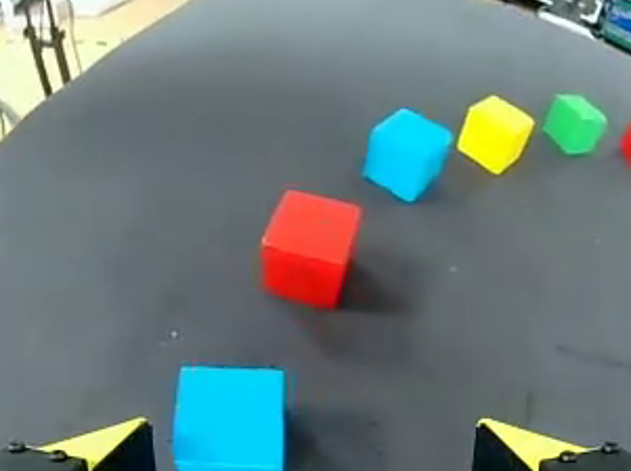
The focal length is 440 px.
Q: For someone standing across from the camera and looking straight back at it, is the green cube at (575, 124) to the left or right of the red cube at (313, 229)? Format: JSON
A: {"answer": "left"}
Q: In this photo, which way should my eyes move to go from the blue cube at (229, 407) to the green cube at (575, 124), right or left? Format: JSON
A: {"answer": "right"}
Q: Pushing the yellow cube at (495, 130) from its right side in the image, would it travel toward the edge or the middle of the photo? Format: JSON
A: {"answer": "the middle"}
Q: Suppose something hits the red cube at (313, 229) on the side next to the yellow cube at (495, 130). Does the red cube at (313, 229) move left or right in the image? Format: JSON
A: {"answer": "left"}
